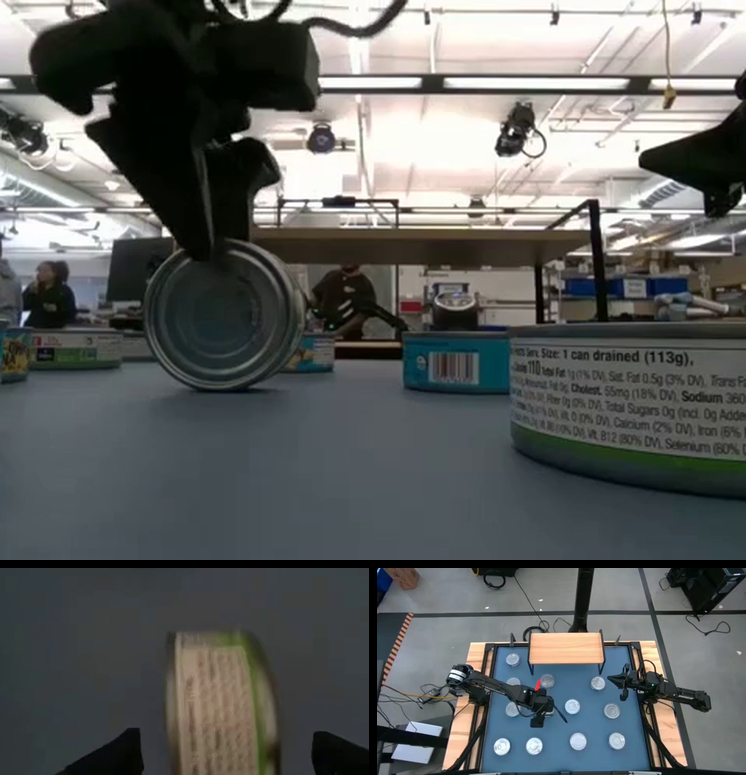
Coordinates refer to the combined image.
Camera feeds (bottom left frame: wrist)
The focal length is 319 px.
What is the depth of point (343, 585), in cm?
17.7
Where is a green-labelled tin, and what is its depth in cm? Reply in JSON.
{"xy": [223, 734], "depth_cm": 9.4}
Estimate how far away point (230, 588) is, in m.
0.176
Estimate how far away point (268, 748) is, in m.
0.096
